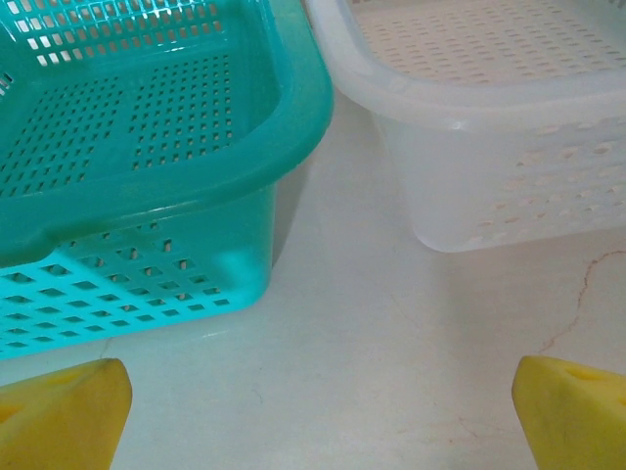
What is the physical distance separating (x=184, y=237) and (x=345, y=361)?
0.278 feet

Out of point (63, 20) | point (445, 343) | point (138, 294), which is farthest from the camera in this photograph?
point (63, 20)

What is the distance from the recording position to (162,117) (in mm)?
277

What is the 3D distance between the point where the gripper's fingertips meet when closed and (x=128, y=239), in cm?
6.1

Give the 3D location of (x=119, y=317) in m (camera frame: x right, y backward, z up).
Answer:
(-0.075, -0.147, -0.032)

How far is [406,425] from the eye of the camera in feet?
0.448

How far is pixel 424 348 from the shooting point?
6.05 inches

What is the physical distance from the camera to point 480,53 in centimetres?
28.1

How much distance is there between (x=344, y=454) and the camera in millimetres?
133

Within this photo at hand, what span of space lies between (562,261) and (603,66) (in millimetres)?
168

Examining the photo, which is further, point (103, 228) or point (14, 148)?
point (14, 148)

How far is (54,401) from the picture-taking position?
0.071 meters

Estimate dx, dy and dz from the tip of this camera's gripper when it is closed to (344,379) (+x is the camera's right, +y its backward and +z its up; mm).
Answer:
(11, -56, -22)

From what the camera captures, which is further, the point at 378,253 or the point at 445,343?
the point at 378,253

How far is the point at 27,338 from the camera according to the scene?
147 mm

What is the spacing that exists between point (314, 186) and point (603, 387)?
167 mm

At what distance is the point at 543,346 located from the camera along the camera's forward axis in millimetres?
148

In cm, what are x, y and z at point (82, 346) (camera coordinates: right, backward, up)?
(-10.4, -17.2, -5.0)

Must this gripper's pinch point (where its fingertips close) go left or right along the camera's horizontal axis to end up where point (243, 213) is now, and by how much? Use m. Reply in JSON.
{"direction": "left", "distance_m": 0.022}

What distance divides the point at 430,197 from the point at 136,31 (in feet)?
1.074

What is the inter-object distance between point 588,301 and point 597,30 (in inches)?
9.20

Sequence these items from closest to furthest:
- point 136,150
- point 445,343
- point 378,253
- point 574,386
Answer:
1. point 574,386
2. point 445,343
3. point 378,253
4. point 136,150

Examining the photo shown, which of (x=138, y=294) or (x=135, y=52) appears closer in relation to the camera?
(x=138, y=294)

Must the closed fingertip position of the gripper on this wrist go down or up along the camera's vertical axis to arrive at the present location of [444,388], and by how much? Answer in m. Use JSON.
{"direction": "down", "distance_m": 0.023}

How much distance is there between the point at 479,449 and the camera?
5.08 inches

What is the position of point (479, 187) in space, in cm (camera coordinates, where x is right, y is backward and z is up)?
(5.4, -12.4, 1.5)

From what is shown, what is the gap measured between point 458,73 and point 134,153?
22.8 cm
